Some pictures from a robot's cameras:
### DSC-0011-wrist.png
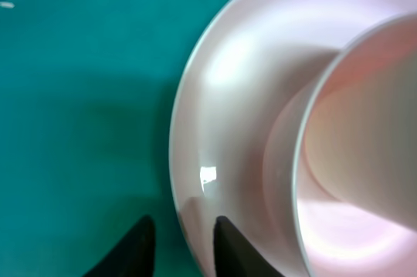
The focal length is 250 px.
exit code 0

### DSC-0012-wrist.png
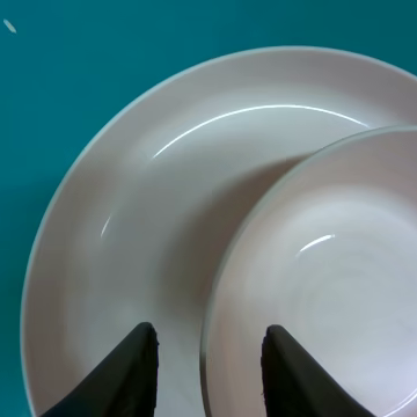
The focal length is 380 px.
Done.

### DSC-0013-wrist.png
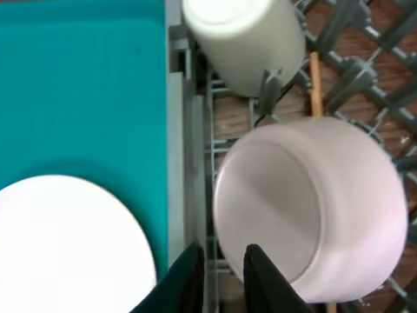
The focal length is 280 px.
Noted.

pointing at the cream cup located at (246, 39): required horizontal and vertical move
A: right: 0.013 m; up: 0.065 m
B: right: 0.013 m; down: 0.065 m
A
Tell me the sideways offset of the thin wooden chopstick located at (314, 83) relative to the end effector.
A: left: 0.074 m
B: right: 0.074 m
B
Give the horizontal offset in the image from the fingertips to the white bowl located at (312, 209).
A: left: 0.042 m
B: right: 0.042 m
B
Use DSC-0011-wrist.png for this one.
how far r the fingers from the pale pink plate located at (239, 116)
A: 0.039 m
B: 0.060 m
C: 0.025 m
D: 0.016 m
B
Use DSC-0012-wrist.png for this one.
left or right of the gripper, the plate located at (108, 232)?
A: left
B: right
A
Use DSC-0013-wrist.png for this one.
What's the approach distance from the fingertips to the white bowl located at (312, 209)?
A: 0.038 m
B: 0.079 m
A
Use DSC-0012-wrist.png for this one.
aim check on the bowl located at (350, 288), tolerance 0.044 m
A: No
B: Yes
A
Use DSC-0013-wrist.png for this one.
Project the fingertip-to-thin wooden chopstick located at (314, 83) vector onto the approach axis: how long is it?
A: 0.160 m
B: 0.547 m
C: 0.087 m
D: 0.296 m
A
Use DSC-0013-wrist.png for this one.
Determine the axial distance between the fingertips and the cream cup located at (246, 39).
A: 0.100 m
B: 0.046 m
A
